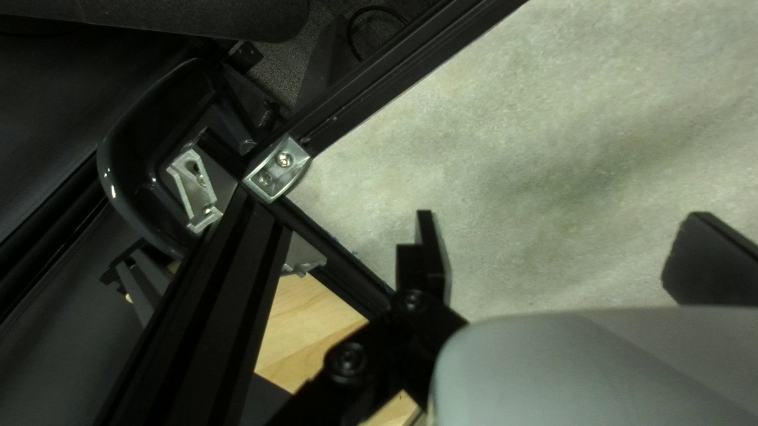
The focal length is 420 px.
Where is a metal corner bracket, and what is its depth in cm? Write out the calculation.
Position in the image: (277, 168)
Edges: (254, 191), (300, 145)
Span in the image = sqrt((300 - 254)^2 + (191 - 145)^2) = 65 px
Physical span: about 3.5 cm
Depth = focal length * physical span / span in the image = 420 * 3.5 / 65 = 22.6 cm
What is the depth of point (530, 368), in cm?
7.1
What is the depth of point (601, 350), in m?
0.073
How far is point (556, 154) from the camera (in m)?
0.232
